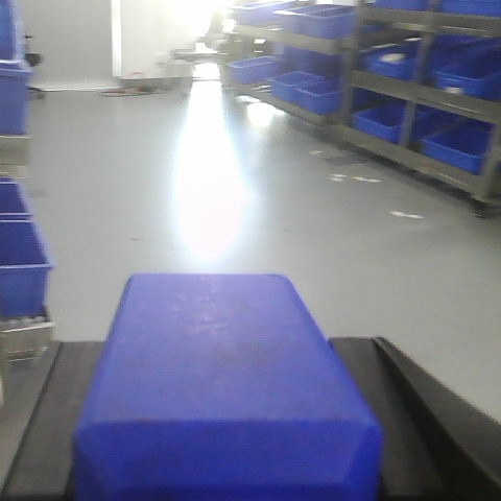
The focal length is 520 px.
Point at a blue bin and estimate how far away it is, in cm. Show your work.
Location: (222, 397)
Endpoints: (90, 387), (356, 387)
Span in pixels = 356 - 90 = 266 px
Physical span ≈ 4.1 cm
Depth = focal length × physical span / span in pixels = 520 × 4.1 / 266 = 8.0 cm
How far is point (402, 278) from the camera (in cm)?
211.5
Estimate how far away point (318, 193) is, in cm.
297.1
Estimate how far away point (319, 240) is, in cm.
242.6
